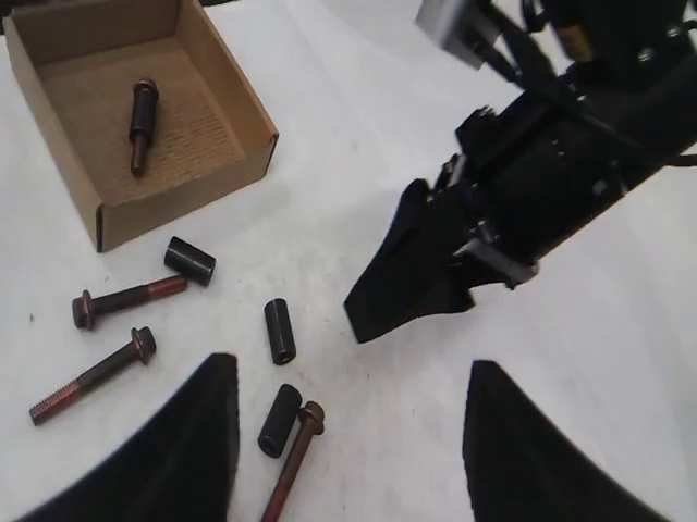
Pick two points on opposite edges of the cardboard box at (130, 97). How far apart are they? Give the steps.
Physical size ≈ 14.5 cm
Edges: (46, 137), (228, 52)
Size in pixels = √((228 − 46)² + (137 − 52)²) = 201 px
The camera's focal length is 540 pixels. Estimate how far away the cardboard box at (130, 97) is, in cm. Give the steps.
Depth = focal length × physical size / size in pixels = 540 × 14.5 / 201 = 39.0 cm
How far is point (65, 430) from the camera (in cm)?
27.6
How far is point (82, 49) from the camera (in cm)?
40.6
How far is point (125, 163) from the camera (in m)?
0.372
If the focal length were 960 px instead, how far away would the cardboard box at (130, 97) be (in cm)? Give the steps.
Depth = focal length × physical size / size in pixels = 960 × 14.5 / 201 = 69.3 cm
